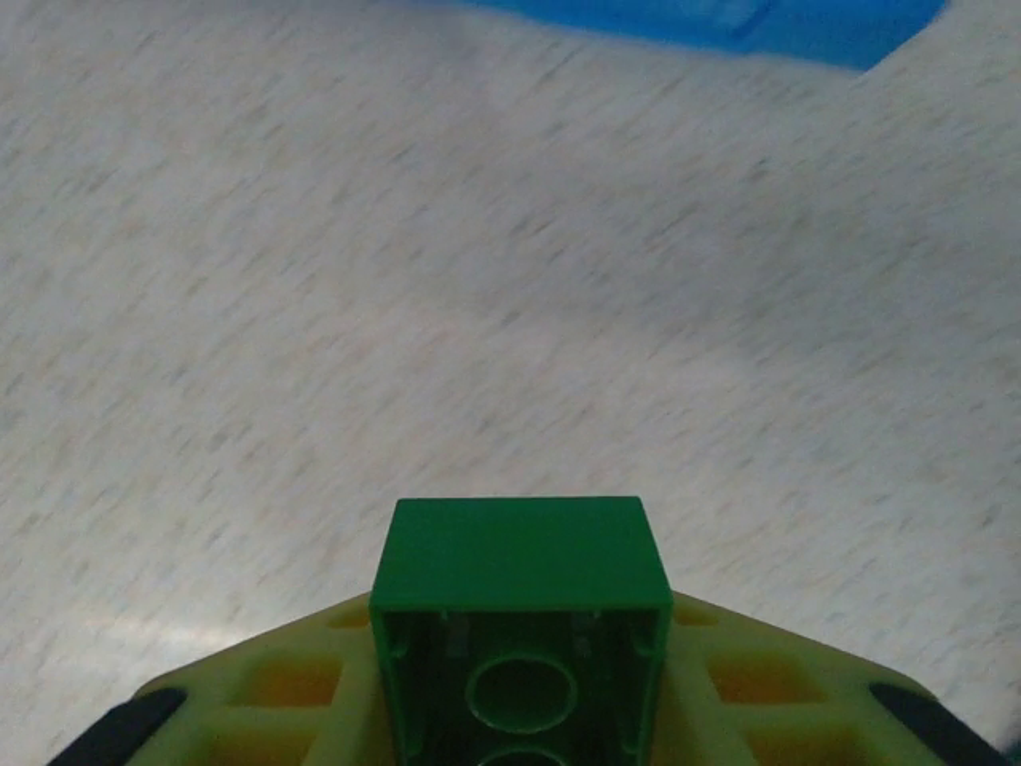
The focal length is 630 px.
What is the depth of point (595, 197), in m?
0.22
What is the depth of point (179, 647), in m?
0.22
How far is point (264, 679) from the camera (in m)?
0.07
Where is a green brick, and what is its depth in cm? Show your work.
Pixel: (519, 613)
Opposite edges: (374, 631), (666, 631)
Size in the image = 666 - 374 = 292 px
Actual size ~ 3.2 cm
Distance = focal length * actual size / size in the image = 630 * 3.2 / 292 = 6.9 cm
